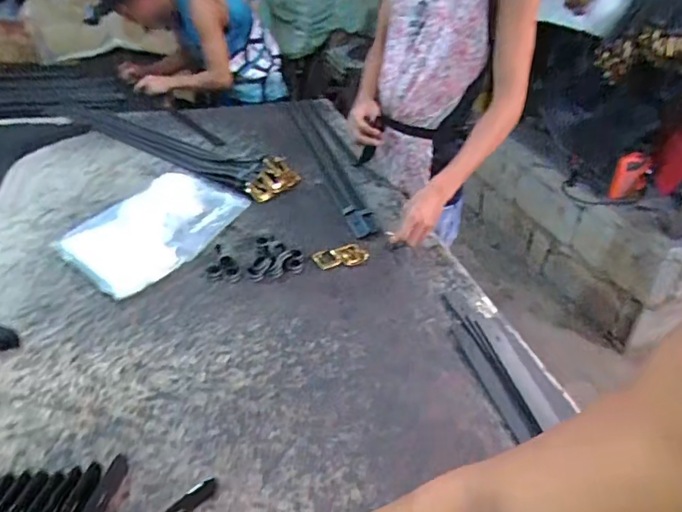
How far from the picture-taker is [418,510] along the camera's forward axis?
1.259 ft

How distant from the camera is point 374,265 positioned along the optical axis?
954 mm

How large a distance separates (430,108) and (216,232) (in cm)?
60.8

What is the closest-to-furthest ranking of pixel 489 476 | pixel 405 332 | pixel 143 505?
pixel 489 476
pixel 143 505
pixel 405 332

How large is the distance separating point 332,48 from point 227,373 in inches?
91.39

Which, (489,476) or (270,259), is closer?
(489,476)

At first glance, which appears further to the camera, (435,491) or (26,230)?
(26,230)

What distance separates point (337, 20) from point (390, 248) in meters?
1.988

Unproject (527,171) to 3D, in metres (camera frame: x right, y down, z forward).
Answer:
(0.843, -0.381, 2.194)

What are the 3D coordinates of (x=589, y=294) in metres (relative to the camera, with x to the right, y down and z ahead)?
(0.985, 0.151, 1.924)

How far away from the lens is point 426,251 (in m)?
0.999

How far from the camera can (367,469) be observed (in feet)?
1.951

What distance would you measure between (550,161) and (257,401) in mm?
1913

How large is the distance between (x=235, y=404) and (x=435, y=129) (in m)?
0.844

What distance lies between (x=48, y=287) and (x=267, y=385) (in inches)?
18.45

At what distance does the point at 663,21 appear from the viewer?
203.2 cm

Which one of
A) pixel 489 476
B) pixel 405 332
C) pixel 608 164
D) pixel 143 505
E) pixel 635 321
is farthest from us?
pixel 608 164

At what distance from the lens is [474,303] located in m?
0.865

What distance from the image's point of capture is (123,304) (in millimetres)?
839

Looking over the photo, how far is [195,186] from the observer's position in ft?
3.336

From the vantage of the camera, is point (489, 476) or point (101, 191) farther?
point (101, 191)

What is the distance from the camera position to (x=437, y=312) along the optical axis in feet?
2.787

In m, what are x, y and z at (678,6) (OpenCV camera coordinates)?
(1.408, -1.042, 2.028)
